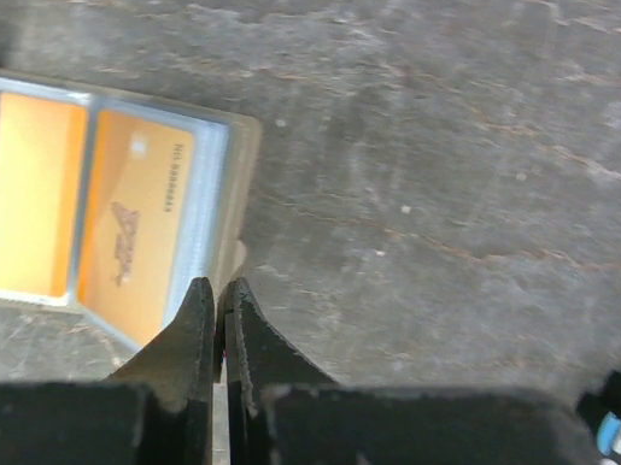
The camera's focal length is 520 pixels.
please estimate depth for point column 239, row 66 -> Roughly 221 mm from the viewpoint.
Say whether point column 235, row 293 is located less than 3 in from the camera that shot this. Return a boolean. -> false
